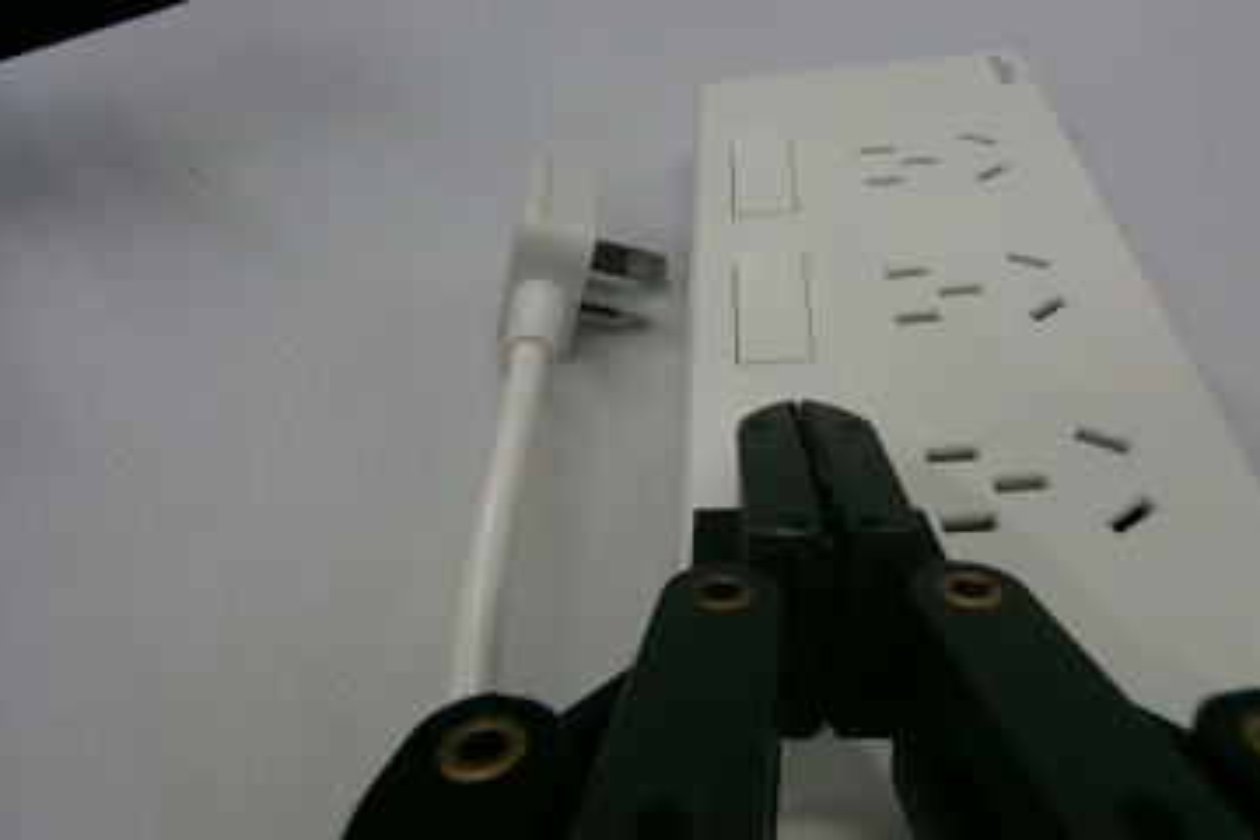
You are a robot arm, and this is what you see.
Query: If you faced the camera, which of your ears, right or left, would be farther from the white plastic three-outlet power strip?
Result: Right
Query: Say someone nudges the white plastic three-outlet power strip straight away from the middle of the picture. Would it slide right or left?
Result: Right
